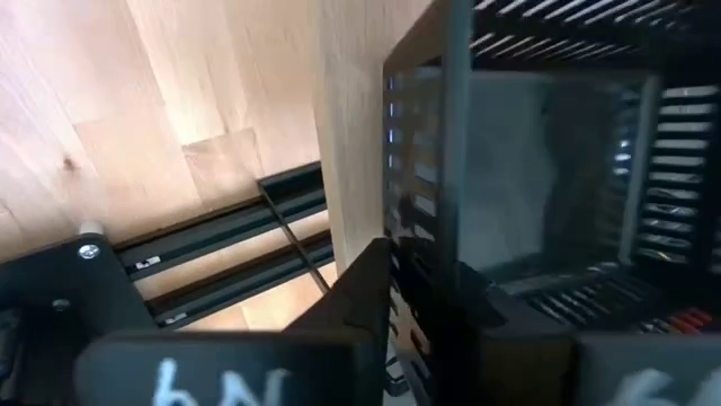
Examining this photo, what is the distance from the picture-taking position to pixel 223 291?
0.268 meters

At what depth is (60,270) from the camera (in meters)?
0.206

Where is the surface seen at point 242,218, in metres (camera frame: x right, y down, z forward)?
(-0.084, 0.010, 0.261)

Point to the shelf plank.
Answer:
[346, 124]

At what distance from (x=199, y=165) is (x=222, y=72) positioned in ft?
0.203

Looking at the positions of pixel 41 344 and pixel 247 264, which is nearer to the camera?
pixel 41 344

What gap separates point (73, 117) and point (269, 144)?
0.111 meters

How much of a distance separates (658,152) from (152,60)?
0.283m

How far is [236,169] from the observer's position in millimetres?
256

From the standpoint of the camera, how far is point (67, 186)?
0.683ft

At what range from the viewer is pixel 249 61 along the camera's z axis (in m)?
0.228

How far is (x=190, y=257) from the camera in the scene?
0.249 meters

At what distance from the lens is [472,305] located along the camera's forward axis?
0.069 meters

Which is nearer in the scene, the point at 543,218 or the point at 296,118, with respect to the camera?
the point at 543,218

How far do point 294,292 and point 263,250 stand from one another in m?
0.044

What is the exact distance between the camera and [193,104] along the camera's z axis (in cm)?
22.3

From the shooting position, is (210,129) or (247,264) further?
(247,264)

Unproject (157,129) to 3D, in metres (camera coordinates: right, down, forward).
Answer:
(-0.122, -0.045, 0.219)
